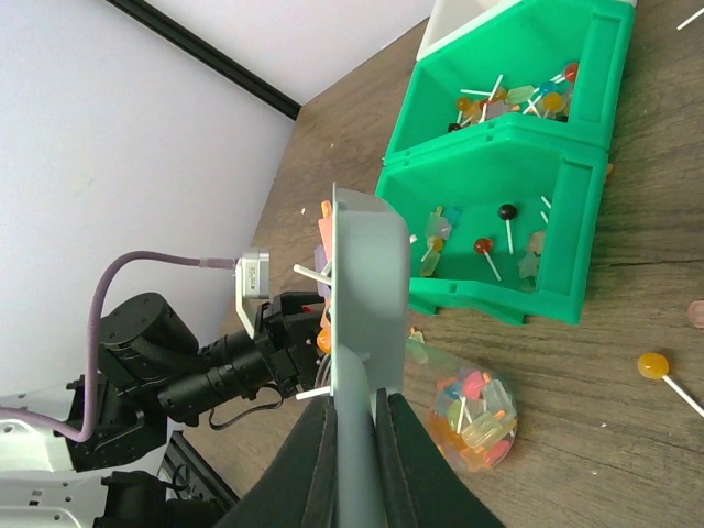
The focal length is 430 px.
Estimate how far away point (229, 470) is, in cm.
58.7
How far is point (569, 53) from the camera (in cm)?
35.1
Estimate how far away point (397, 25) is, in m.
0.692
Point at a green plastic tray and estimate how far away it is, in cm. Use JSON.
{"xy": [526, 44], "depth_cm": 35.9}
